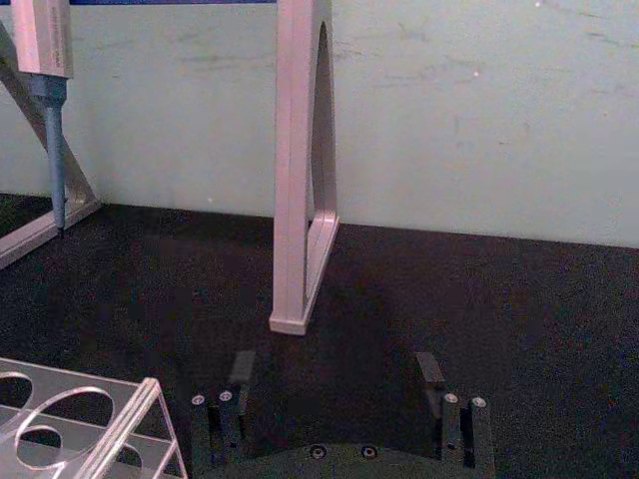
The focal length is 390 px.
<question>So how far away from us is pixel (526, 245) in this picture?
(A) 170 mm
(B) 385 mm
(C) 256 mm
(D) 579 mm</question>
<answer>B</answer>
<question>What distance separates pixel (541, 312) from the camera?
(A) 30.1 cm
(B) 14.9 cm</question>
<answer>A</answer>
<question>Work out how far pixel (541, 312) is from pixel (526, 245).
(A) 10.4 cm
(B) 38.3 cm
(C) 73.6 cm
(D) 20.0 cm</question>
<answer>A</answer>
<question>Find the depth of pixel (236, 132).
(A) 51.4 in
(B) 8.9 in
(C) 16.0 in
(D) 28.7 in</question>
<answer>C</answer>
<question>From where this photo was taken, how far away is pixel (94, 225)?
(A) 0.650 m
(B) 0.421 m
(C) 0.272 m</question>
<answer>B</answer>
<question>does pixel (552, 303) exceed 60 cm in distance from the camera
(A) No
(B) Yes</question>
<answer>A</answer>
